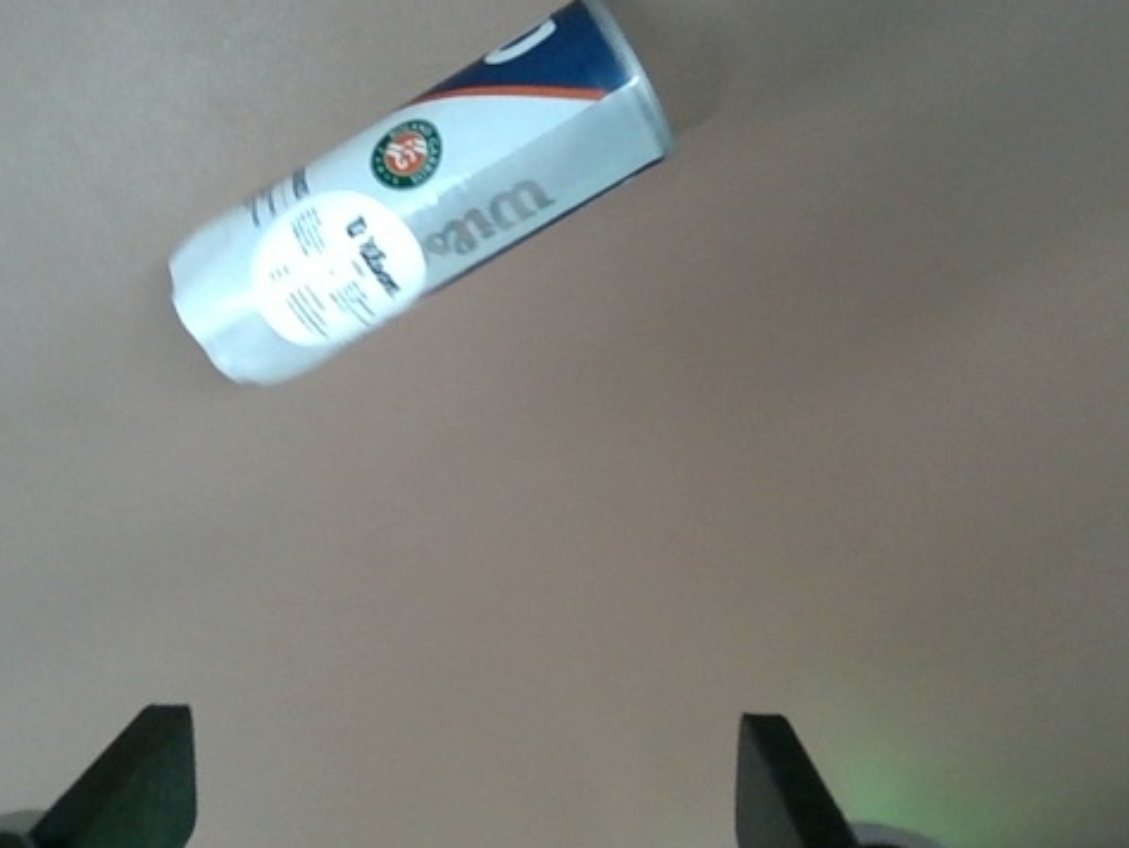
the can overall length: 21.0 centimetres
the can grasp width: 6.8 centimetres
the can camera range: 35.3 centimetres
